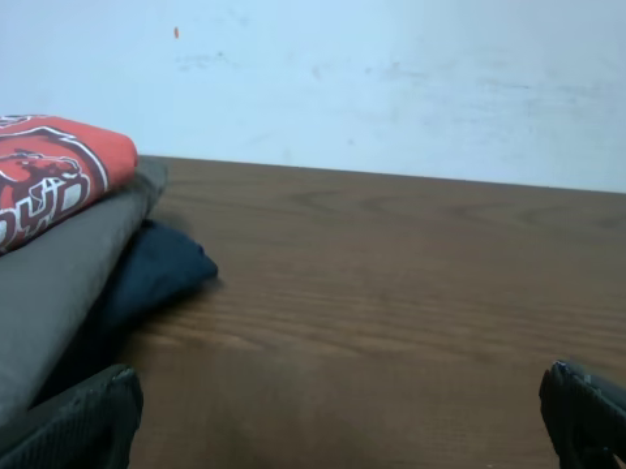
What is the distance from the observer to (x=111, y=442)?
87 mm

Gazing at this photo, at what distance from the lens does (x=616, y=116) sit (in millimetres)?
539

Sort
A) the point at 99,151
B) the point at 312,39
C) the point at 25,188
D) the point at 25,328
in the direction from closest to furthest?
the point at 25,328 → the point at 25,188 → the point at 99,151 → the point at 312,39

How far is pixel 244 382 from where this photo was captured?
0.294 meters

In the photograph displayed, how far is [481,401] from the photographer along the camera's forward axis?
0.934 ft

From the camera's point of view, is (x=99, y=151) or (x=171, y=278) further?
(x=171, y=278)

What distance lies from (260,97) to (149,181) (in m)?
0.268

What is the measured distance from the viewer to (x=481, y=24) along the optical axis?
1.633 ft

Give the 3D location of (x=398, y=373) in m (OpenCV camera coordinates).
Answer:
(0.063, 0.101, 0.304)

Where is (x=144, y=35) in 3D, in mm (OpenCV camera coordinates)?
(-212, -251, 549)

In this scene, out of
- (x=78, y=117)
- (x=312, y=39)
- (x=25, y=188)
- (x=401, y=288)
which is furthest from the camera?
(x=78, y=117)

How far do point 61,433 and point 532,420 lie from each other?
29.1 centimetres

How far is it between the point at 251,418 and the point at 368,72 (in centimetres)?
43.5

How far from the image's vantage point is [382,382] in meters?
0.297

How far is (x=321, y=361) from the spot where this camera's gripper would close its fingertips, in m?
0.225

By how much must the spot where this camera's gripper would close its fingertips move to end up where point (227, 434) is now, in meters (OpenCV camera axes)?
(-0.057, 0.088, 0.166)

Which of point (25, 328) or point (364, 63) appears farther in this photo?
point (364, 63)

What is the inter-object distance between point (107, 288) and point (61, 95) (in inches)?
17.92

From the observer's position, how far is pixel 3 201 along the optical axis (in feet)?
0.731

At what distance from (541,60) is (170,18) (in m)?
0.468

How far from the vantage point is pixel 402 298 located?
1.230 ft

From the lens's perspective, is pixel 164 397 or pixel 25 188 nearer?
pixel 25 188

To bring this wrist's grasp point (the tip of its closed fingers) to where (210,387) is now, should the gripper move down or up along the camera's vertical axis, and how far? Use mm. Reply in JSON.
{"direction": "down", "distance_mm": 69}

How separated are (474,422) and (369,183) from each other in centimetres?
37.1

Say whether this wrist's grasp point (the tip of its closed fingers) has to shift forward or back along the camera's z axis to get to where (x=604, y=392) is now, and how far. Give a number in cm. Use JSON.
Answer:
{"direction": "back", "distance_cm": 2.2}

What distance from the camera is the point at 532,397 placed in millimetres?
288

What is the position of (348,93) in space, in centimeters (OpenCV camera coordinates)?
(4.8, -18.5, 55.4)
